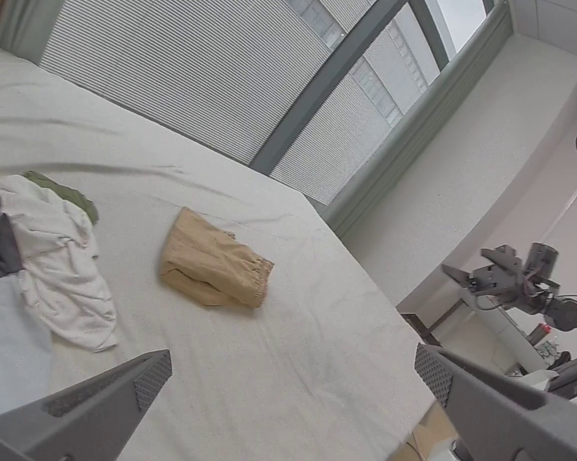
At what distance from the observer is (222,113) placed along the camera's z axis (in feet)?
4.547

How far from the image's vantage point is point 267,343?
0.522 meters

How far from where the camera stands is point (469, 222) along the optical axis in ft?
5.823

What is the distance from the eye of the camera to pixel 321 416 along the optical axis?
0.444 m

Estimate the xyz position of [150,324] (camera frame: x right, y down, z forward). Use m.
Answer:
(-0.225, 0.155, 0.382)

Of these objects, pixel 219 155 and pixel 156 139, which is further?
pixel 219 155

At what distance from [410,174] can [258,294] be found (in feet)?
6.621

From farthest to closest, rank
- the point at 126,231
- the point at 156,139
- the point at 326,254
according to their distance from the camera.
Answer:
the point at 326,254
the point at 156,139
the point at 126,231

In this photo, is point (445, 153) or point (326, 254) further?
point (445, 153)

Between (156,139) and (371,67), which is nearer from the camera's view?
(156,139)

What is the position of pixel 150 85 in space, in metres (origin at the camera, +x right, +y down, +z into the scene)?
(-0.687, -0.716, 1.090)

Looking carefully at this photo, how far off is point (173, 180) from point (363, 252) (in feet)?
5.985

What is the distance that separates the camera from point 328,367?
0.570 meters

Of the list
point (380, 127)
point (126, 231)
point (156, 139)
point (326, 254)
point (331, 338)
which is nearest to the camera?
point (126, 231)

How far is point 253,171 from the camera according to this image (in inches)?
58.24

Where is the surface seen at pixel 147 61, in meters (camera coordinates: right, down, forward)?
(-0.680, -0.809, 1.012)

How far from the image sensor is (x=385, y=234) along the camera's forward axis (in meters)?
2.159

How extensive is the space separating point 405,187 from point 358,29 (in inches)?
51.77

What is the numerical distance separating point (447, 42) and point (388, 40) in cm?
69.6

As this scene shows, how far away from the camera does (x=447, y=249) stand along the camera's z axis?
184.9cm

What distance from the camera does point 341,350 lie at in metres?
0.655

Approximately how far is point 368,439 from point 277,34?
5.653ft

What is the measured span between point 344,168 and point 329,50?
35.00 inches
